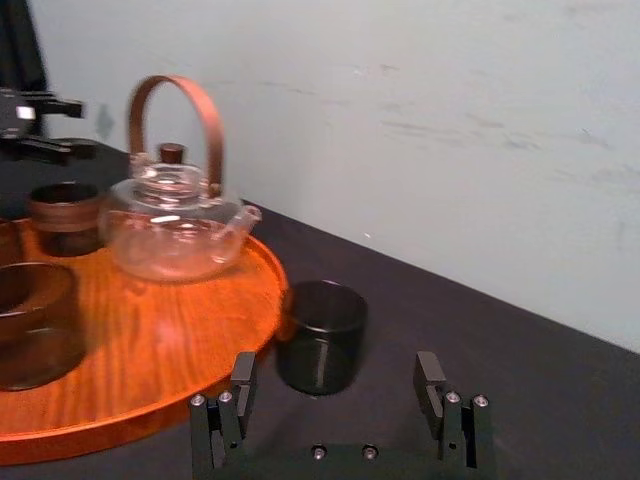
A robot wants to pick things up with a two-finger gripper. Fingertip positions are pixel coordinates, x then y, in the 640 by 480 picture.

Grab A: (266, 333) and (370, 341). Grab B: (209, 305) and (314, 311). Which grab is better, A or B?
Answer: A

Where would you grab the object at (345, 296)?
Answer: [[262, 328], [375, 346]]

